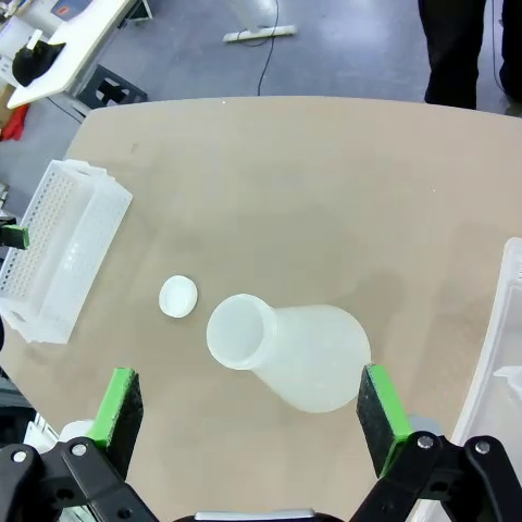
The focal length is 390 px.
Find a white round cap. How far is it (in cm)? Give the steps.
Pixel: (178, 295)
Edges: (168, 316), (187, 278)
Span in the image = sqrt((187 - 168)**2 + (316 - 278)**2) = 42 px
Physical span ~ 5.3 cm
Distance = focal length * physical span / span in the image = 390 * 5.3 / 42 = 49.2 cm
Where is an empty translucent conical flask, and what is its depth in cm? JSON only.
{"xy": [291, 346], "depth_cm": 24.3}
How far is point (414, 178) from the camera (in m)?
0.383
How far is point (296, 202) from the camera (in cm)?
45.0
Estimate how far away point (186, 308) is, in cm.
47.4
